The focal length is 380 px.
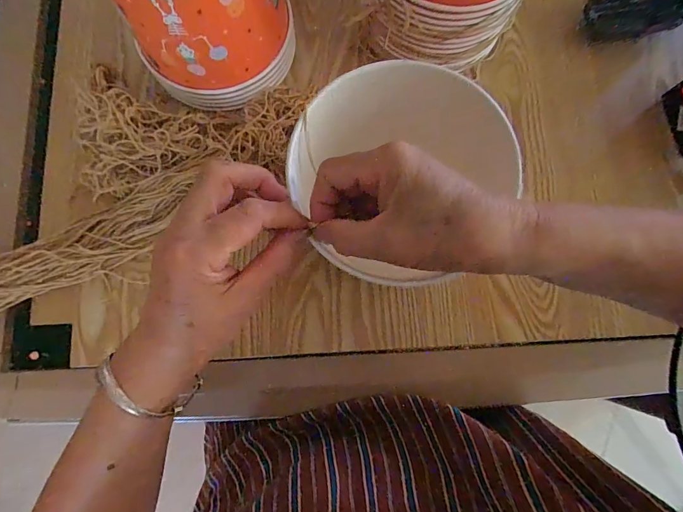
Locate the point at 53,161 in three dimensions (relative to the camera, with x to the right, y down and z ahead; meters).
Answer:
(-0.299, -0.099, 0.391)

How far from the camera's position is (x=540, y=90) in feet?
1.357

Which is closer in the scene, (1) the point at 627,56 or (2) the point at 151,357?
(2) the point at 151,357

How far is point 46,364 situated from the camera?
0.388 metres

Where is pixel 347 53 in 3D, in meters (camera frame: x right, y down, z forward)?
(0.008, -0.232, 0.417)

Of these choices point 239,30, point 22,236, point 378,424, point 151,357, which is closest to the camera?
point 151,357

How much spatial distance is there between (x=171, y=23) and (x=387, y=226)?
9.77 inches

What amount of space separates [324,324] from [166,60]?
0.288 m

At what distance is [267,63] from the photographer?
369 mm

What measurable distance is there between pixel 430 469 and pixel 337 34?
44.9cm

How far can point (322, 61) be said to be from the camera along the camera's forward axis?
1.360ft

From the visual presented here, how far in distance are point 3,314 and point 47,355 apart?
55 mm

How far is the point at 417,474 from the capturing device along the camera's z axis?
314 mm

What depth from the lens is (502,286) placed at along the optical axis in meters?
0.377

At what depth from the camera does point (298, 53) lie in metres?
0.420

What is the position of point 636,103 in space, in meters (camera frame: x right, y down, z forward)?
(0.329, -0.170, 0.403)

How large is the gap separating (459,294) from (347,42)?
308 millimetres

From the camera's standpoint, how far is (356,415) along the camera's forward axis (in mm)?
365

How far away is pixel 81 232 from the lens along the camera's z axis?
14.58 inches

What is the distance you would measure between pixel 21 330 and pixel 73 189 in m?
0.146

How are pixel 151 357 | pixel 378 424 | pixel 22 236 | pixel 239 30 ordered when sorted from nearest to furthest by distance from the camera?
pixel 151 357
pixel 239 30
pixel 378 424
pixel 22 236

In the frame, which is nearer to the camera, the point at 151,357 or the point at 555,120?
the point at 151,357

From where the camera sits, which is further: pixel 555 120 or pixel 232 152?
pixel 555 120
